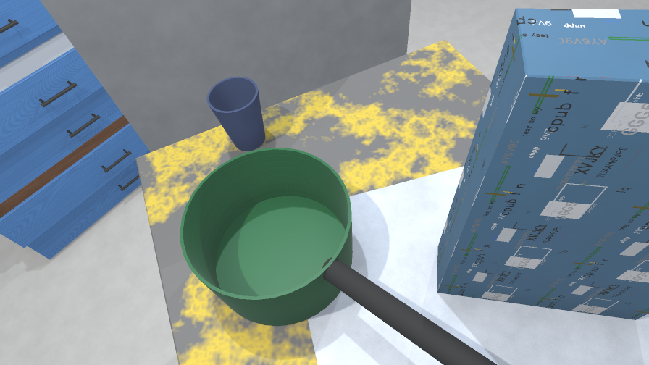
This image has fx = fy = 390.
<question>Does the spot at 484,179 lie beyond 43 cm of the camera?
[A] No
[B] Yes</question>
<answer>[A] No</answer>
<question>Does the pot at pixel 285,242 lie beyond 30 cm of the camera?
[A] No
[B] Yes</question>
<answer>[B] Yes</answer>
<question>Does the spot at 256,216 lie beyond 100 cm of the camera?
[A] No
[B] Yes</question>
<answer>[A] No</answer>
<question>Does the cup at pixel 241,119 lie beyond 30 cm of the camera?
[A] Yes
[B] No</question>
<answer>[A] Yes</answer>
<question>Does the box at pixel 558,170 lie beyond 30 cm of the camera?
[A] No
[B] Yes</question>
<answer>[A] No</answer>
